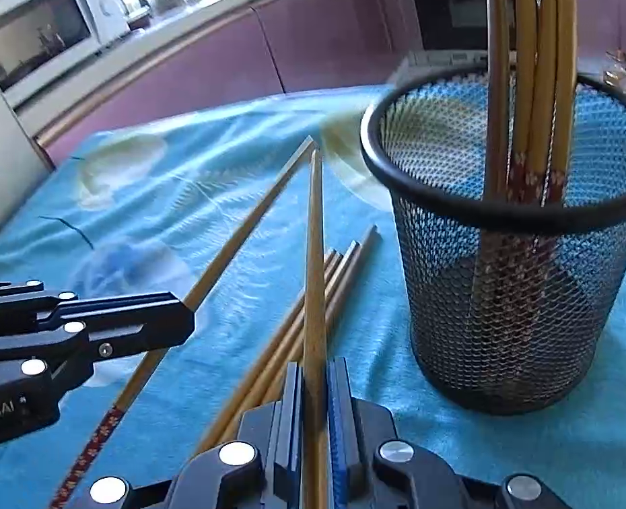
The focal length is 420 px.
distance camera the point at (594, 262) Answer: It's about 0.083 metres away.
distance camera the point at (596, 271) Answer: It's about 0.085 metres away.
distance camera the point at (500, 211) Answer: It's about 0.074 metres away.
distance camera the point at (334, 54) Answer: It's about 1.426 metres away.
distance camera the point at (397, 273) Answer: It's about 0.196 metres away.
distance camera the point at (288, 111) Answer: It's about 0.331 metres away.
